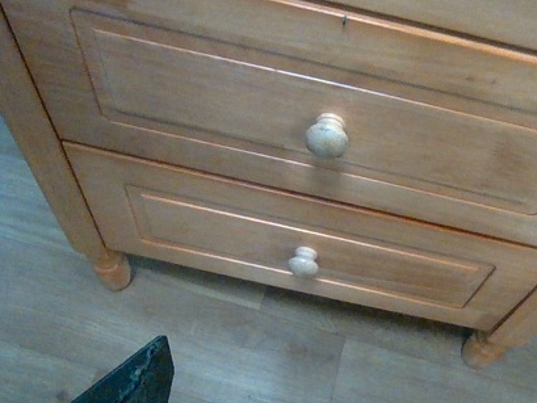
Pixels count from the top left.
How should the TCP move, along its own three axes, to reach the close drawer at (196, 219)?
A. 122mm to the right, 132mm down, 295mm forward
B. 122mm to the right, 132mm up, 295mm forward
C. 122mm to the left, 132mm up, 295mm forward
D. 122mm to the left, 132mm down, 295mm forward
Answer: D
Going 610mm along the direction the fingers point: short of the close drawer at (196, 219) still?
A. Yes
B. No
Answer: B
